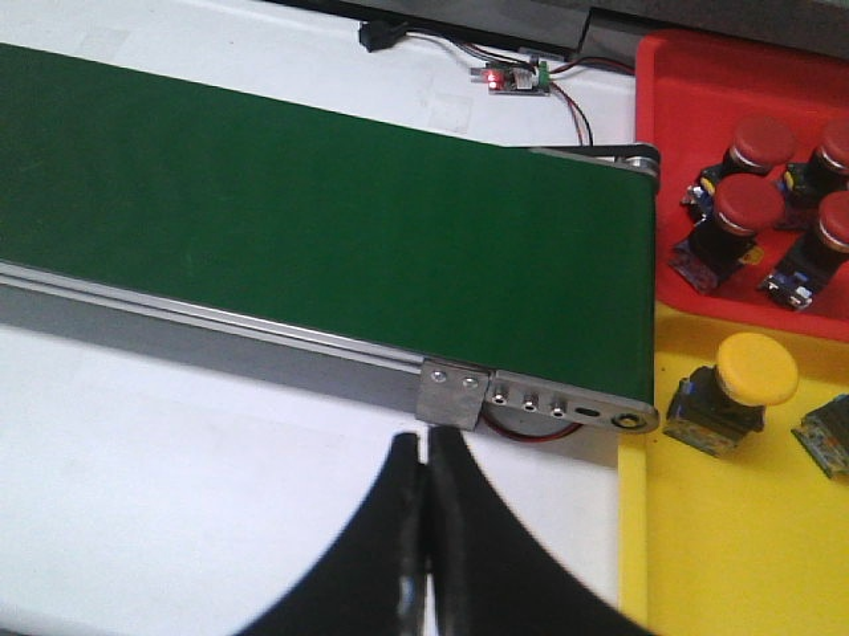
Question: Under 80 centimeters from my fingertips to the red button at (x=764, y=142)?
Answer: Yep

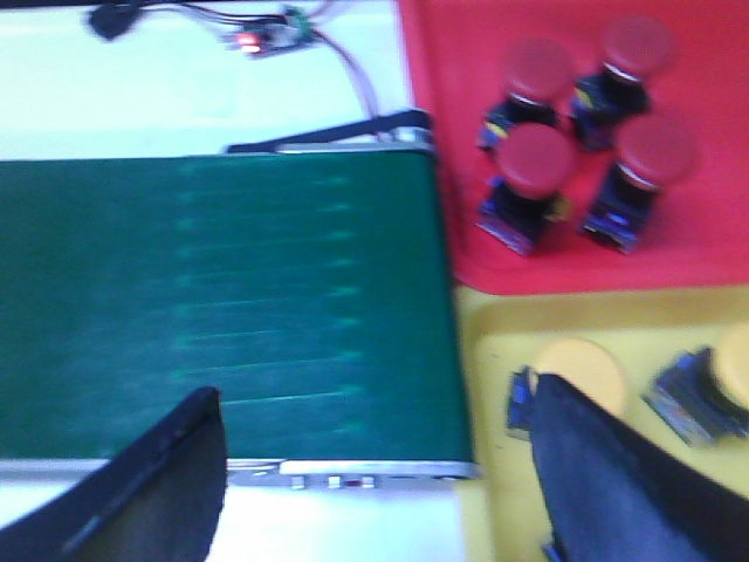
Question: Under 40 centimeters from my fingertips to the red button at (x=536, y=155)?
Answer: Yep

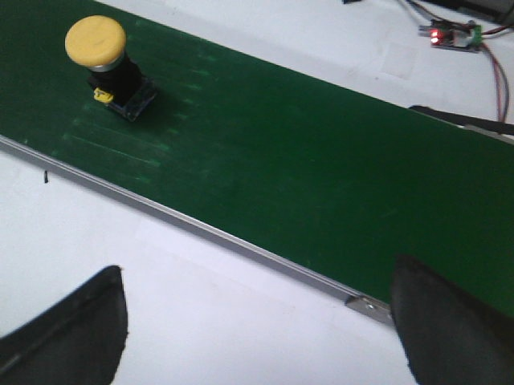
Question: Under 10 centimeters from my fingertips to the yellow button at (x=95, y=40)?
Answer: Nope

